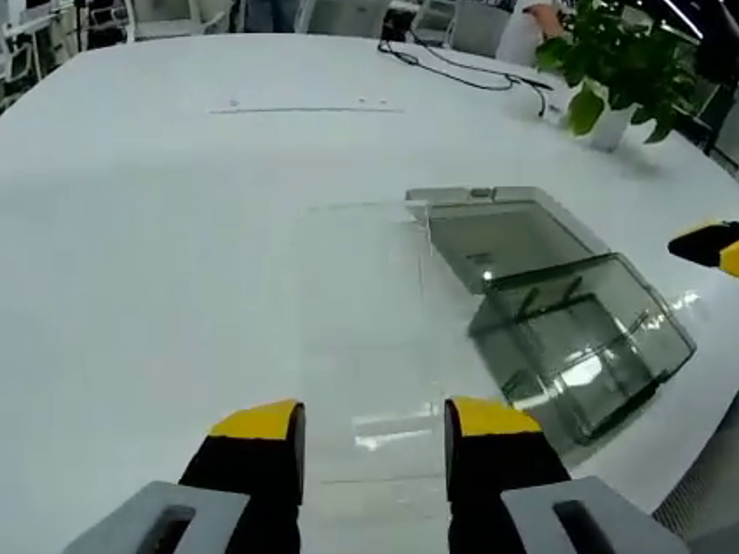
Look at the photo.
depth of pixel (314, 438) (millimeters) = 182
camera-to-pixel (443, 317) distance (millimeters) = 254
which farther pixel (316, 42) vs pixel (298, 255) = pixel (316, 42)
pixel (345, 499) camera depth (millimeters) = 161
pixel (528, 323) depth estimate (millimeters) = 261
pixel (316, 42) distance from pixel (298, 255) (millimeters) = 789
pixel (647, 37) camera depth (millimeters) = 423
